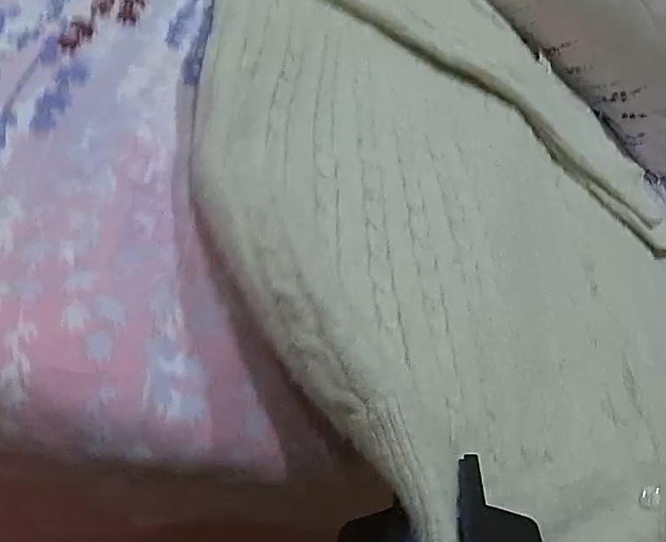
Quick one: depth of the surface at (178, 502)?
~4.7 inches
Depth to the surface at (548, 522), please.
~5.7 inches
The surface at (588, 24) and the surface at (178, 502): distance?
~21.8 inches
Give me the range from the camera to the surface at (295, 527).
~5.3 inches
Which of the surface at (249, 173) and the surface at (588, 24) is the camera farther from?
the surface at (588, 24)
What's the 3D distance the surface at (249, 173) to the surface at (657, 75)?
~21.6 inches
Tell me if the surface at (88, 316) is beyond 10 inches from the camera.
no
